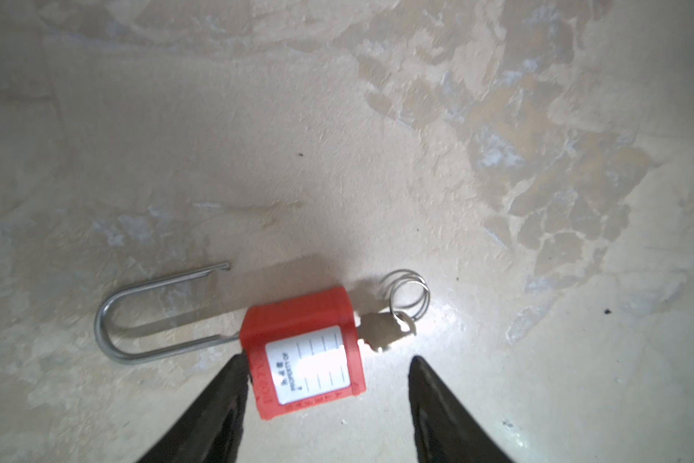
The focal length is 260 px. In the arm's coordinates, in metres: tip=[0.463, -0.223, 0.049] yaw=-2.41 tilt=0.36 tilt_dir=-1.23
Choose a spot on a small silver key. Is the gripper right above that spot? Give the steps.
Small silver key: at (380, 328)
Going straight down, the gripper lands at: (324, 362)
Gap right in the picture ≈ 0.032 m
Gap up in the picture ≈ -0.003 m
Picture right, in the arm's axes = (cos(yaw), sin(yaw)) = (cos(-2.41), sin(-2.41)) = (-0.744, -0.668)
Picture up, in the arm's axes = (-sin(yaw), cos(yaw)) = (0.668, -0.744)
Move = gap right × picture right + gap up × picture up = 0.032 × (-0.744, -0.668) + (-0.003) × (0.668, -0.744) = (-0.026, -0.019) m
Target = tip + move = (0.463, -0.223) + (-0.026, -0.019) = (0.437, -0.242) m
Distance to move = √((-0.026)² + (-0.019)²) = 0.032 m
Lined up (within 0.02 m)? 0.032 ≥ 0.02, so no
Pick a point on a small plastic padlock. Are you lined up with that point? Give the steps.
Small plastic padlock: at (298, 335)
Going straight down, the gripper lands at: (324, 362)
Gap right in the picture ≈ -0.009 m
Gap up in the picture ≈ 0.011 m
Picture right, in the arm's axes = (cos(yaw), sin(yaw)) = (cos(-2.41), sin(-2.41)) = (-0.744, -0.668)
Picture up, in the arm's axes = (-sin(yaw), cos(yaw)) = (0.668, -0.744)
Move = gap right × picture right + gap up × picture up = -0.009 × (-0.744, -0.668) + 0.011 × (0.668, -0.744) = (0.014, -0.002) m
Target = tip + move = (0.463, -0.223) + (0.014, -0.002) = (0.477, -0.225) m
Distance to move = √(0.014² + (-0.002)²) = 0.014 m
Lined up (within 0.02 m)? 0.014 < 0.02, so yes
